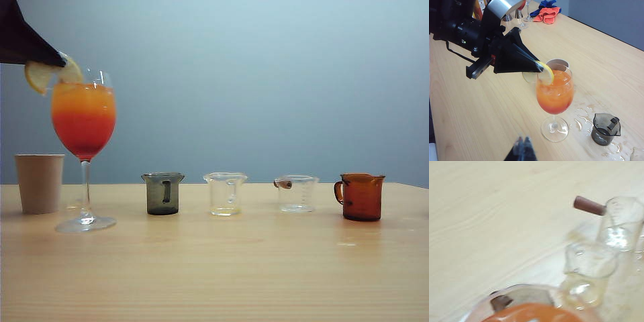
Do you think the spot at (475, 213) or the spot at (548, 172) is closer to the camera? Answer: The spot at (475, 213), it seems.
Please give distance of the spot at (639, 263) from the spot at (618, 220). Round it. Answer: ~7cm
Compare the spot at (602, 302) with the spot at (618, 220): which one is closer to the camera? Answer: The spot at (602, 302) is in front.
Compute the norm of the vector from the spot at (475, 213) to the spot at (629, 213). Round it. Answer: approx 23cm
What's the straight distance from the spot at (602, 302) over to the spot at (548, 172)? Round it. Answer: Roughly 30cm.
What is the distance between the camera and the spot at (639, 263)? Round it. Answer: Approximately 44cm.
Is the spot at (629, 213) more distant from the camera than 110cm? Answer: no
